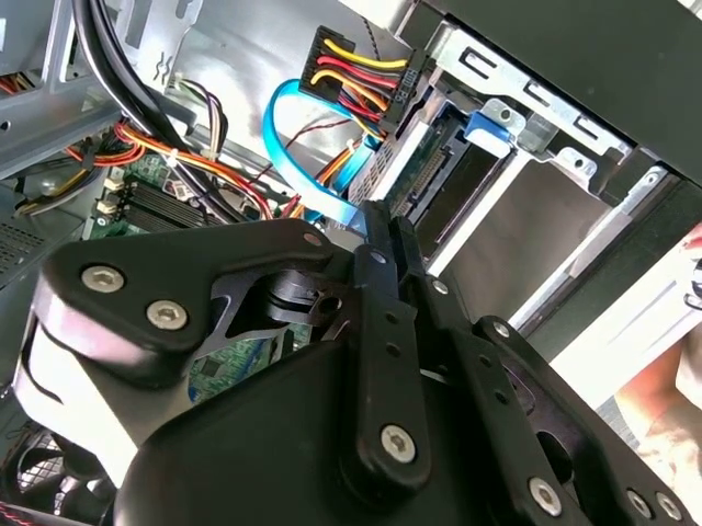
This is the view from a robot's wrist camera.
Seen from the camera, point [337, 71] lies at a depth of six inches.
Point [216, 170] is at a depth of nine inches.
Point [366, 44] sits eleven inches from the camera.
